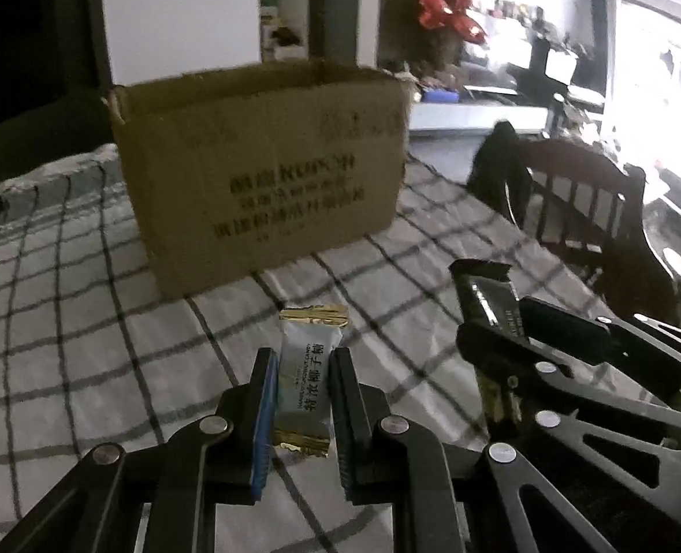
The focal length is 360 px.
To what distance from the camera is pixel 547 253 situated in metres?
0.340

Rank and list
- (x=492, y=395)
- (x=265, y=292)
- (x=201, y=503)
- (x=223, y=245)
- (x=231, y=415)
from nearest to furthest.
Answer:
(x=201, y=503), (x=231, y=415), (x=492, y=395), (x=223, y=245), (x=265, y=292)

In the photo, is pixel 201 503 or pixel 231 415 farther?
pixel 231 415

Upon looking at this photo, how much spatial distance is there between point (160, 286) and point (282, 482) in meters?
0.168

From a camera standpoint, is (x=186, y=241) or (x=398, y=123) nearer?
(x=186, y=241)

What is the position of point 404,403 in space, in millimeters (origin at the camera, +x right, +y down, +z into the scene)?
(42, 81, 216)

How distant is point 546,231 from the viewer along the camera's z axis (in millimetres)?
561

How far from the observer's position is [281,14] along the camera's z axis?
10.208ft

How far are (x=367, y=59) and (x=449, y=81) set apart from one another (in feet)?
2.073

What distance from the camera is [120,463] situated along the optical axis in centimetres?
5.7

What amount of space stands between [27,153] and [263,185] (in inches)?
24.89

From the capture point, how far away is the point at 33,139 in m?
0.469

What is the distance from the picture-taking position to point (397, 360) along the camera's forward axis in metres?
0.242

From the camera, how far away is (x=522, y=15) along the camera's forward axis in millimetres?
2334

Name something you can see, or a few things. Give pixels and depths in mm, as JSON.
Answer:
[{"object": "checked tablecloth", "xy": [76, 338], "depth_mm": 222}, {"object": "open brown cardboard box", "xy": [261, 176], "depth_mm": 236}]

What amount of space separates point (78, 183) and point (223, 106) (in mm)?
397

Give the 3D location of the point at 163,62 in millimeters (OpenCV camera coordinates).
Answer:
(-640, -807, 1029)

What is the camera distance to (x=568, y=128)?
1.661 m
